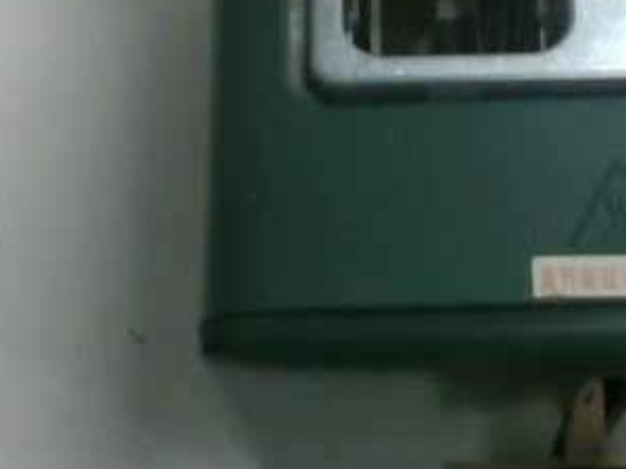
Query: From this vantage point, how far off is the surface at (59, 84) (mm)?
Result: That's 383 mm.
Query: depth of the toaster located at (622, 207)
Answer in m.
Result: Estimated at 0.185 m.
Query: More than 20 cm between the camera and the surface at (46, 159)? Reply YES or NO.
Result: YES
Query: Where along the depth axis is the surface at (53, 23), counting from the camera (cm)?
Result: 39.0 cm.
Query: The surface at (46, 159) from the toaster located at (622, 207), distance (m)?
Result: Looks like 0.227 m.
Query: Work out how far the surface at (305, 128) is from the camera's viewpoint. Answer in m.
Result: It's about 0.194 m away.
